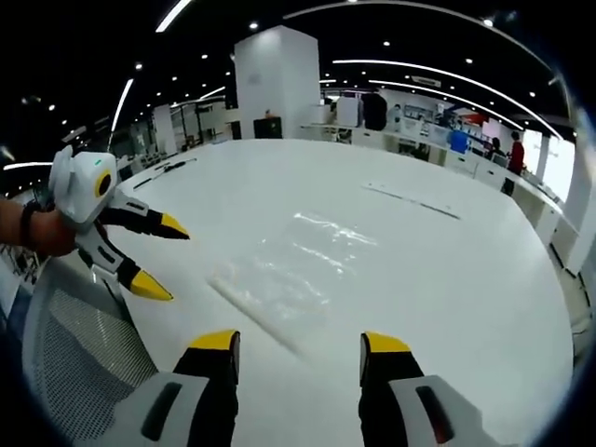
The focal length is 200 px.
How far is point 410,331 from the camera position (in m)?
0.18

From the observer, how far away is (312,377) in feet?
0.50

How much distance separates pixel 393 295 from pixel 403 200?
12.07 inches

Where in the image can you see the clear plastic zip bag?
[288, 270]

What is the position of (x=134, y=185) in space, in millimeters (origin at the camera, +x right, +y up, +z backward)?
(-915, 267, -771)

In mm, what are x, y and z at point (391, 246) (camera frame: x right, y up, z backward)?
(155, -21, -305)

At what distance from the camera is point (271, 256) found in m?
0.30

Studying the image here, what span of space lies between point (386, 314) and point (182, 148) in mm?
6777

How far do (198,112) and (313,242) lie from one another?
22.316ft

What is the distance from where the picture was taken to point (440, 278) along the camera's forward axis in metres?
0.24

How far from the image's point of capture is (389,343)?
0.272 feet

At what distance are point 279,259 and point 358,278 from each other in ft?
0.39

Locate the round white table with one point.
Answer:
(466,279)

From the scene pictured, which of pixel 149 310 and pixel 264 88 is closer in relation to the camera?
pixel 149 310

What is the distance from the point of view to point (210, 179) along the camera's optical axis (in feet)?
2.10

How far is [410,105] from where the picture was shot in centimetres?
477.6

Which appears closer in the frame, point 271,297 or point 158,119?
point 271,297

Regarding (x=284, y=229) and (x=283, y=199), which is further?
(x=283, y=199)

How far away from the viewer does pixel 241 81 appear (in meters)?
2.26
